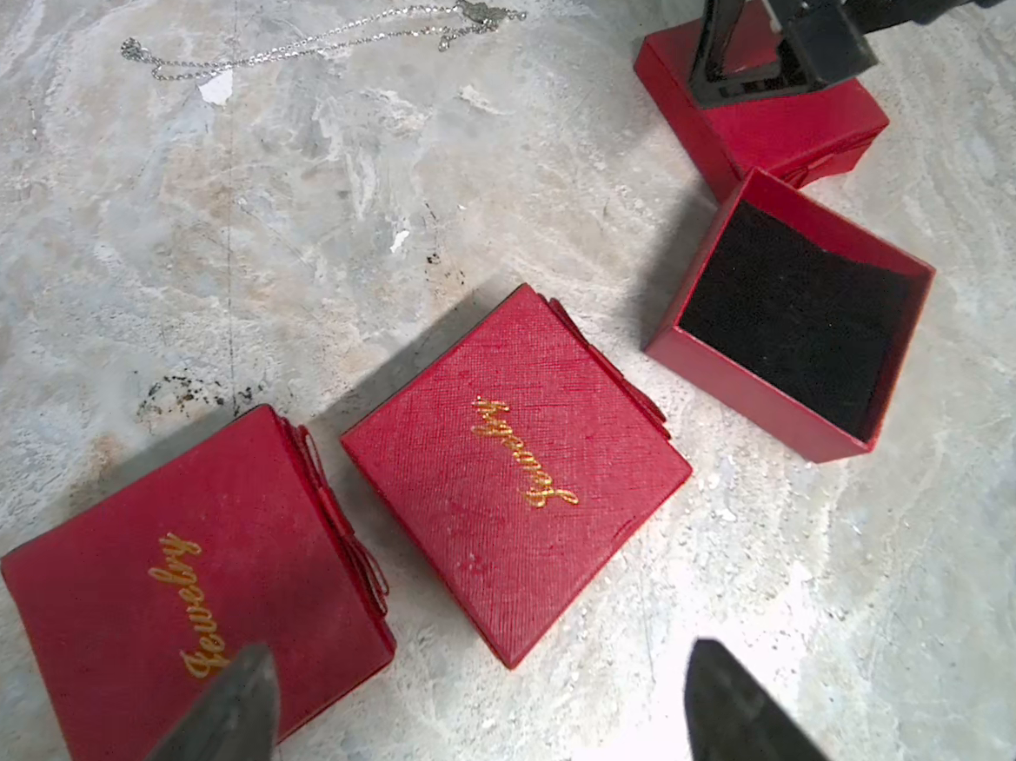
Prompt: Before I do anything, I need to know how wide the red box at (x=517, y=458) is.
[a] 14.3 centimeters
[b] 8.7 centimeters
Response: b

